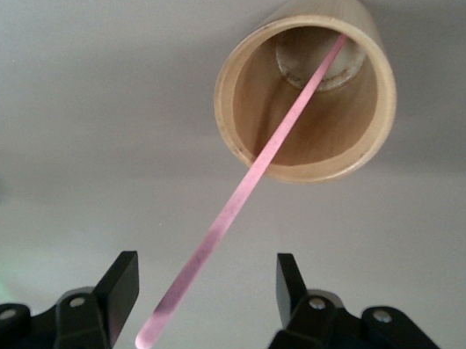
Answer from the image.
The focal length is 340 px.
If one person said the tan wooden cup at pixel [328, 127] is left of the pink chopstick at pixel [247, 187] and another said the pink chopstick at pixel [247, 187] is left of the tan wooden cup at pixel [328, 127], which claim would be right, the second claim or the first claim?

The second claim.

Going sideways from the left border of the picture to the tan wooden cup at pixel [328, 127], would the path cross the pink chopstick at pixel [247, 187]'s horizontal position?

Yes.

